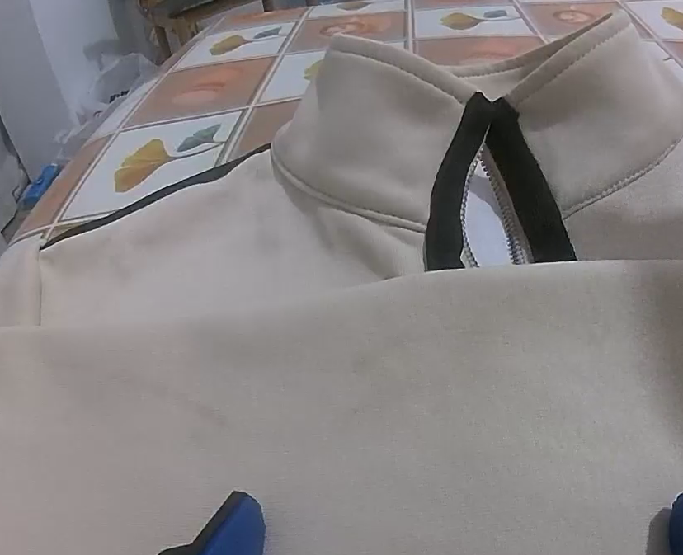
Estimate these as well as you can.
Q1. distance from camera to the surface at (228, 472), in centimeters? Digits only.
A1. 12

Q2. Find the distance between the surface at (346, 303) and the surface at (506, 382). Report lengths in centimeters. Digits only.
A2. 5

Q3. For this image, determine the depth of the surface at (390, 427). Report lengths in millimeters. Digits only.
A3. 123

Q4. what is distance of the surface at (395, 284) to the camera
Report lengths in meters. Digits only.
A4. 0.15

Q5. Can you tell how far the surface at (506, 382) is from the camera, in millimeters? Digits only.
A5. 120

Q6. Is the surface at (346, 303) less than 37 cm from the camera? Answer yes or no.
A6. Yes

